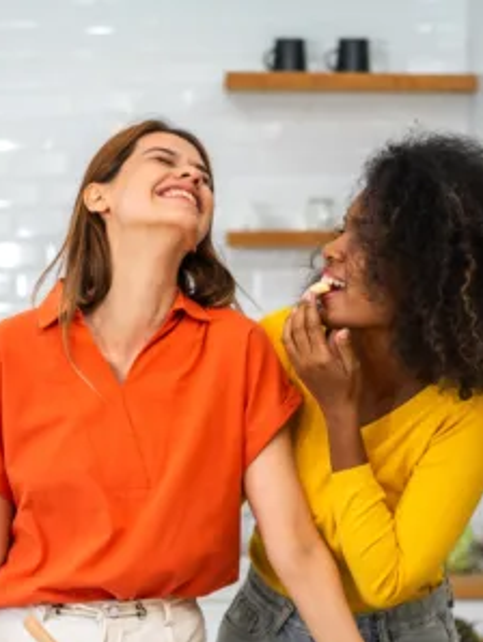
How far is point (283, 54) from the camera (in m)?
4.940
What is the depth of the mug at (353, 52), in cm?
499.0
